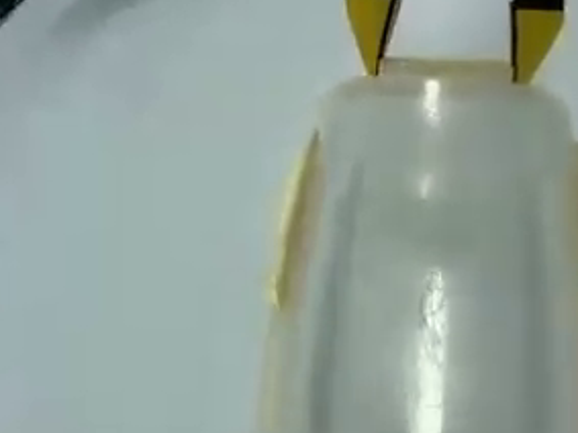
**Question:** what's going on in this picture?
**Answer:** a gripper with yellow and black fingers is at the end of a shiny, pale translucent object with yellowish edges, over a plain whitish surface.

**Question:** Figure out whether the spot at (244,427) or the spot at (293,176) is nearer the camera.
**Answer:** The spot at (244,427)

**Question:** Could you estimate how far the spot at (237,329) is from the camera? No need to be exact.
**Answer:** 222 mm

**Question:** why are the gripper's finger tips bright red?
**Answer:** they aren't red, the finger tips are yellow and black.

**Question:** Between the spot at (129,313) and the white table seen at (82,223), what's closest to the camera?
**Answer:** The spot at (129,313)

